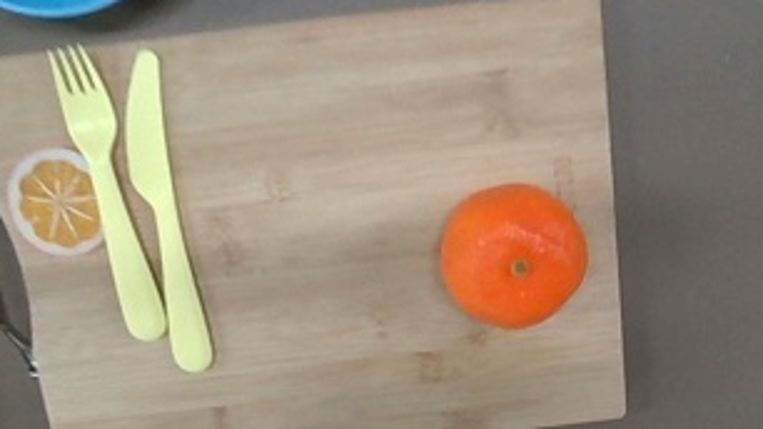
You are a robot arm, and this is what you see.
<question>Measure the width of the orange @ column 509, row 243 from the image. I need it in centimetres.</question>
<answer>The orange @ column 509, row 243: about 7.3 cm.</answer>
